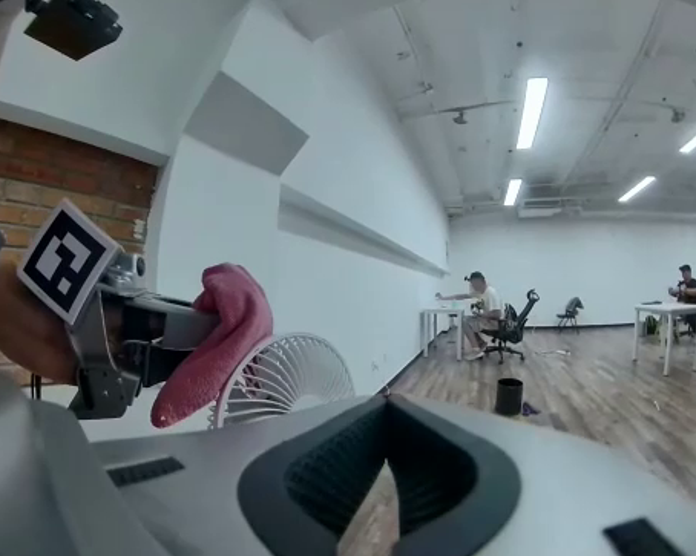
From the camera's viewpoint, the farther of pixel (385,199) and pixel (319,204) is pixel (385,199).
From the camera's viewpoint, the farther of pixel (388,147) and pixel (557,187) is pixel (557,187).
From the camera's viewpoint, the farther of pixel (373,345) and pixel (250,137) is pixel (373,345).
